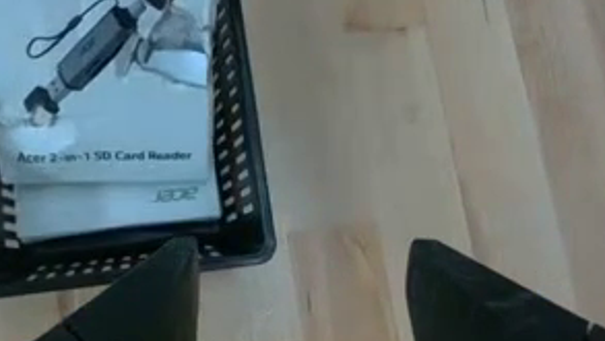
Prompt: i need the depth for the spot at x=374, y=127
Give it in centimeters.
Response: 32.2 cm.

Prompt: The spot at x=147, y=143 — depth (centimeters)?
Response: 26.3 cm.

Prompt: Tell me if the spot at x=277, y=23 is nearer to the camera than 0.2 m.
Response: Nope.

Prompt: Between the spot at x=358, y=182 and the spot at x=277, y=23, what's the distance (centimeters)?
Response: 8.5 cm.

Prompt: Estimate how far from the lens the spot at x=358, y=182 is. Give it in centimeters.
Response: 31.6 cm.

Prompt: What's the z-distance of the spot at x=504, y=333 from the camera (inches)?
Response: 3.0 in.

